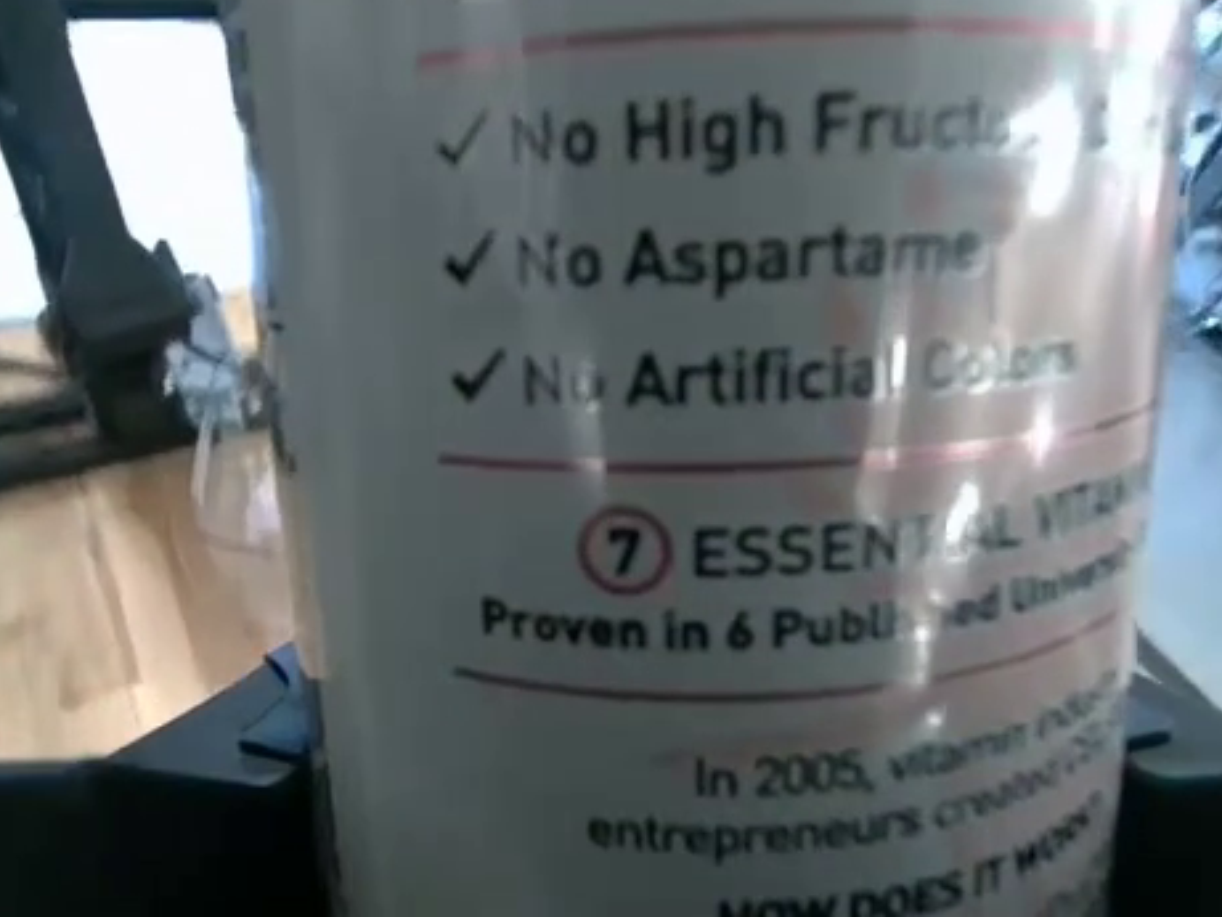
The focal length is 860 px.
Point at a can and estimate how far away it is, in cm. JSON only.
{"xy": [727, 215], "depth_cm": 4.4}
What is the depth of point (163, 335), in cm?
57.8
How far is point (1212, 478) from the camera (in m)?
2.214
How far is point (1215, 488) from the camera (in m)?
2.183
